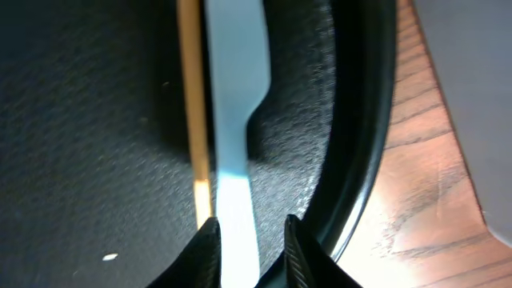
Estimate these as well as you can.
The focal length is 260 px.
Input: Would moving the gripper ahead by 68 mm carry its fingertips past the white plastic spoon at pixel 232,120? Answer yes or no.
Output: Yes.
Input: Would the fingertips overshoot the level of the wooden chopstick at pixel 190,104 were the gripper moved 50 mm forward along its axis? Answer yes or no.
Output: Yes.
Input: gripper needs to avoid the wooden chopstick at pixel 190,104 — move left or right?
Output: Right.
